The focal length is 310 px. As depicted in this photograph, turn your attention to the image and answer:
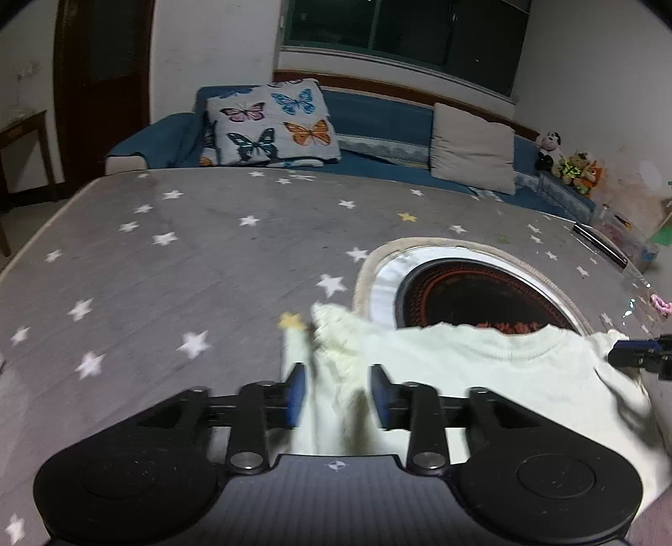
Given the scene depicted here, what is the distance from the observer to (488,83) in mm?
2083

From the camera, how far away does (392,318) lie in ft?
0.873

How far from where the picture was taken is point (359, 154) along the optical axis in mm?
1659

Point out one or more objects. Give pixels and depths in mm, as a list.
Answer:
- counter (168, 261): 274 mm
- frilled sleeve (332, 336): 197 mm

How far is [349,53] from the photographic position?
71.03 inches

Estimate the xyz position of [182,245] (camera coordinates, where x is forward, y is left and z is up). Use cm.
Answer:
(29.6, 16.5, 5.3)

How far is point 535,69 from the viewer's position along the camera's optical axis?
173.6 cm

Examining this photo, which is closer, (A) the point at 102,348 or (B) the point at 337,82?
(A) the point at 102,348

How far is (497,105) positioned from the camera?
2106 millimetres

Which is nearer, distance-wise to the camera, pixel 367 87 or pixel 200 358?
pixel 200 358

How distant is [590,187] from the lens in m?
1.452

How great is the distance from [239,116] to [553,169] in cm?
199.1

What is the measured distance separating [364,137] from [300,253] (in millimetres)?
1578

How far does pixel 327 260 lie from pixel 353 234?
0.064m

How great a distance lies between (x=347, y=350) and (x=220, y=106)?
154.8 centimetres

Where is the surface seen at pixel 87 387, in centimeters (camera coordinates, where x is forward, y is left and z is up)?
(16.1, 17.9, -6.5)

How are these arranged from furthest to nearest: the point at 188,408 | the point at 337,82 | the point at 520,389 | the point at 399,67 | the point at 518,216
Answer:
the point at 399,67 → the point at 337,82 → the point at 518,216 → the point at 520,389 → the point at 188,408

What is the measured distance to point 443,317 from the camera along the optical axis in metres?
0.279
